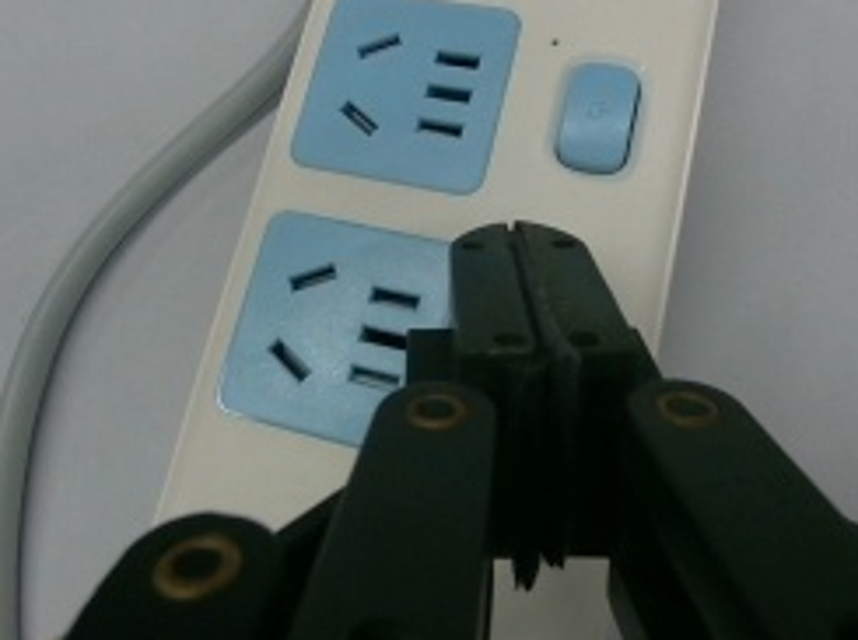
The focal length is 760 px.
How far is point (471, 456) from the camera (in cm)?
6.5
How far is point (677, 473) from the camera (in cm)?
6.2
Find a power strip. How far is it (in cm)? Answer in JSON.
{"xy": [492, 103], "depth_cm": 12.6}
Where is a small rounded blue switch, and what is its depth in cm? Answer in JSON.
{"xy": [597, 113], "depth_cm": 12.1}
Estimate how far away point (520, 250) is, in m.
0.10
